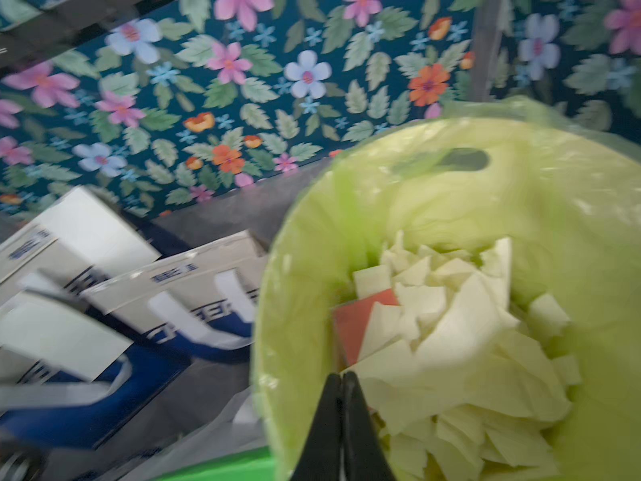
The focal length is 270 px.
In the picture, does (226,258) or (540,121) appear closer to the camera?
(540,121)

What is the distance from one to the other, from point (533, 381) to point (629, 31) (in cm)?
37.6

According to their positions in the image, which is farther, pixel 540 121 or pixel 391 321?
pixel 391 321

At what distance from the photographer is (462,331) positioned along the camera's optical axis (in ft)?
0.86

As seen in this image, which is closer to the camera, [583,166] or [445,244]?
[583,166]

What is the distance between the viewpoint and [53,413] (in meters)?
0.43

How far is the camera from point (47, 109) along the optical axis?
0.54 metres

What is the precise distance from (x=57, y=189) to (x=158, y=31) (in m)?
0.48

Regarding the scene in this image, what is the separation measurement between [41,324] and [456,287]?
1.664ft

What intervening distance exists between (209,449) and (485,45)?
709 mm

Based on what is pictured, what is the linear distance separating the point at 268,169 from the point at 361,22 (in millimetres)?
374

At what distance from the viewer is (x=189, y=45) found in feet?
1.58

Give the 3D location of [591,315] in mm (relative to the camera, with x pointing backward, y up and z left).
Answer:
(-219, -60, -232)

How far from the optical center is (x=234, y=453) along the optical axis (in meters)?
0.20

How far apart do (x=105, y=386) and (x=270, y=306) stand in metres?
0.42

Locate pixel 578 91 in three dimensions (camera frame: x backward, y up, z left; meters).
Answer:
(-0.361, 0.199, -0.371)

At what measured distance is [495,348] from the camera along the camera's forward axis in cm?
27.1

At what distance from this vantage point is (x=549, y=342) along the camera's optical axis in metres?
0.27

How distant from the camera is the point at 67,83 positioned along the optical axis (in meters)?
0.51

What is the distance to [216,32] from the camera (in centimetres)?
46.8

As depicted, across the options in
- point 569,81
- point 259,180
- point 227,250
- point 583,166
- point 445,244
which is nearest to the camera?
point 583,166

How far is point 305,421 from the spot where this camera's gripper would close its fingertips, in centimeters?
8.8

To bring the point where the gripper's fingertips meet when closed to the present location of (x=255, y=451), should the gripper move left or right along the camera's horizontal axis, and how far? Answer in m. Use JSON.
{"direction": "left", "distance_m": 0.050}

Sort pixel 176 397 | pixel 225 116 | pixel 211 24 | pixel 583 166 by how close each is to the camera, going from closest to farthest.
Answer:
pixel 583 166 < pixel 211 24 < pixel 176 397 < pixel 225 116

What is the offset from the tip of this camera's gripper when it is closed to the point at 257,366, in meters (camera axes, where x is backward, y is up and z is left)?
(-0.066, -0.021, 0.042)

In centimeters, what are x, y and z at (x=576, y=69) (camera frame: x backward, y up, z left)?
(-35.6, 22.6, -36.2)

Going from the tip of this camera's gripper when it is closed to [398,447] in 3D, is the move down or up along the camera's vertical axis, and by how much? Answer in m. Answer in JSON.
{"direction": "down", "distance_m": 0.125}
